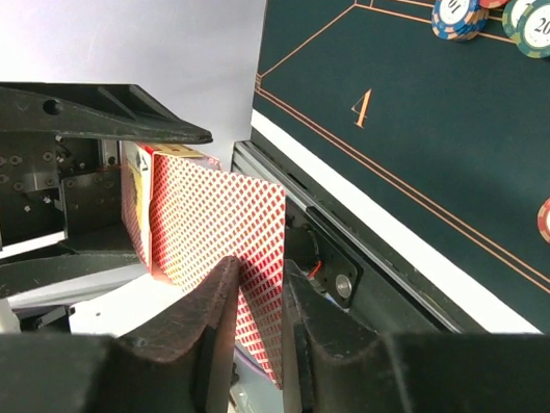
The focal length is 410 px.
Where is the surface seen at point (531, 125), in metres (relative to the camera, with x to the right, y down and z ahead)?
(0.194, -0.061, 0.311)

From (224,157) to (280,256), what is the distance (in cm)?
68.5

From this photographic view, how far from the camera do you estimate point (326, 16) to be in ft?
1.672

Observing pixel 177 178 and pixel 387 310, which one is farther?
pixel 387 310

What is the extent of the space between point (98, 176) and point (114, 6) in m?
0.440

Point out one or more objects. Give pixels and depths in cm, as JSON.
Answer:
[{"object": "red-backed card", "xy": [216, 239], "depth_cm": 15.8}]

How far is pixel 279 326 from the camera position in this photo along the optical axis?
0.416ft

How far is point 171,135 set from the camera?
215mm

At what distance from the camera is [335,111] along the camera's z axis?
20.30 inches

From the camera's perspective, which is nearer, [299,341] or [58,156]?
[299,341]

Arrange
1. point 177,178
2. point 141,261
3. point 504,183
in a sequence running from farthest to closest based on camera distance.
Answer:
point 504,183, point 141,261, point 177,178

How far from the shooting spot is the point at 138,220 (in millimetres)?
225

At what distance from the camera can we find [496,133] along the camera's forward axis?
1.101 feet

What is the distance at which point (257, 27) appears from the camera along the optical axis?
0.682m

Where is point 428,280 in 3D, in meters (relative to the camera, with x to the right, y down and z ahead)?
(0.156, 0.075, 0.416)

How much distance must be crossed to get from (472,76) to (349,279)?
27.0 centimetres

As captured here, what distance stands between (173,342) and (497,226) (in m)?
0.339

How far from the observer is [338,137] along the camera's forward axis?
517 mm
